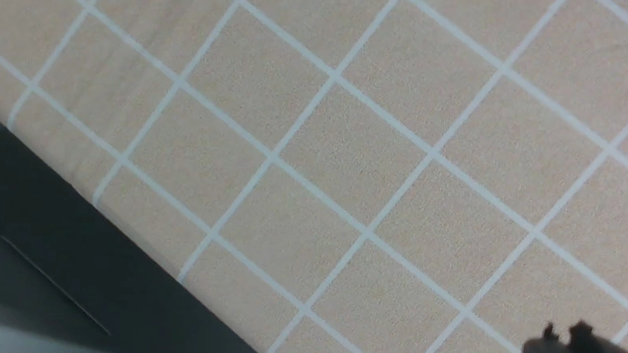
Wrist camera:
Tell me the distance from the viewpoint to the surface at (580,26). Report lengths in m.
Roughly 0.276 m from the viewpoint.
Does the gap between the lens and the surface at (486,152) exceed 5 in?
Yes
